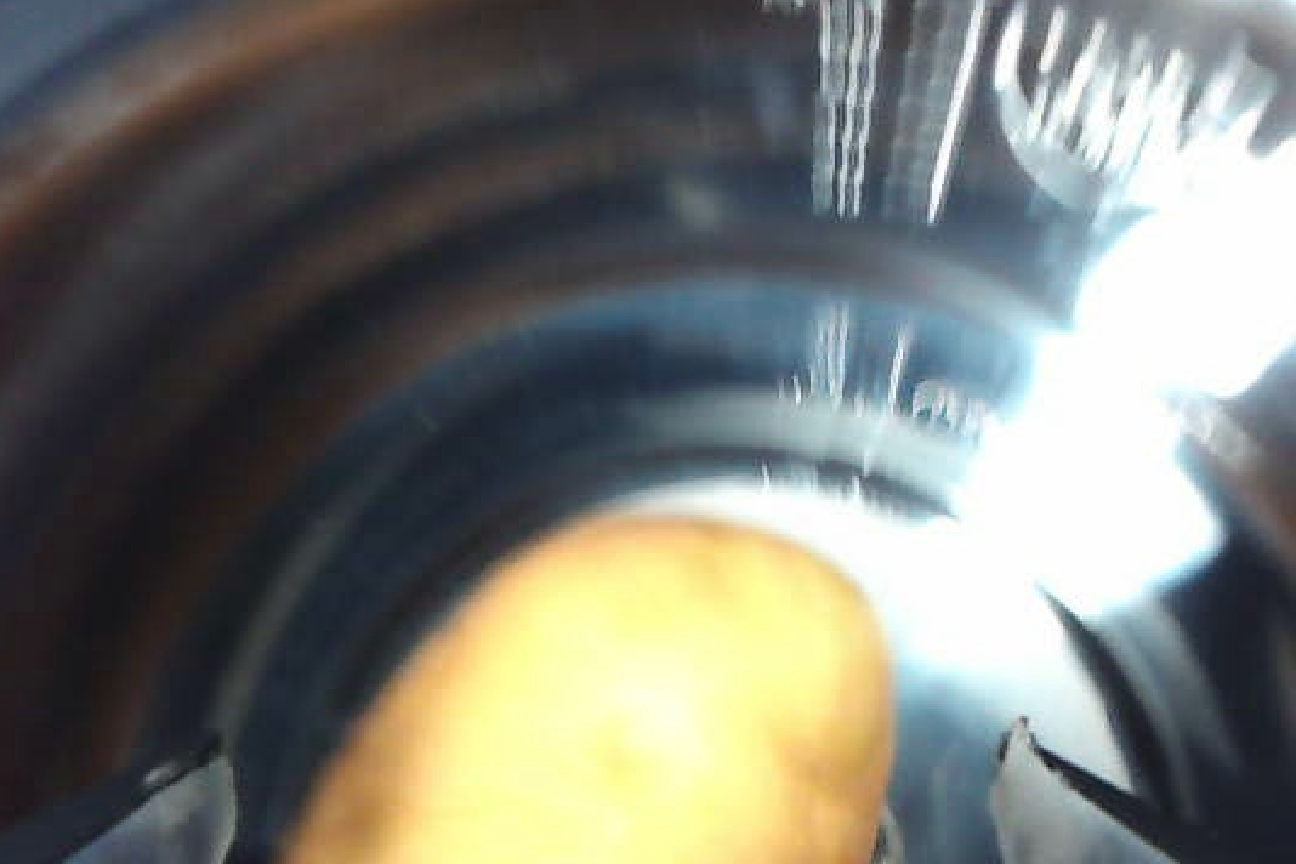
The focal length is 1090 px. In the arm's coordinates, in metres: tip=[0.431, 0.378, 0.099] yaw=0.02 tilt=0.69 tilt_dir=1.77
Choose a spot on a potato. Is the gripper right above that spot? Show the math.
Potato: at (598, 799)
Where the gripper would land: (615, 760)
Gap right in the picture ≈ 0.003 m
Gap up in the picture ≈ -0.007 m
Picture right, in the arm's axes = (cos(yaw), sin(yaw)) = (cos(0.02), sin(0.02)) = (1.000, 0.020)
Picture up, in the arm's axes = (-sin(yaw), cos(yaw)) = (-0.020, 1.000)
Move = gap right · picture right + gap up · picture up = 0.003 · (1.000, 0.020) + (-0.007) · (-0.020, 1.000) = (0.003, -0.007) m
Goal = tip + move = (0.431, 0.378) + (0.003, -0.007) = (0.434, 0.371) m
Length of the move = √(0.003² + (-0.007)²) = 0.008 m
Lined up (within 0.02 m)? 0.008 < 0.02, so yes
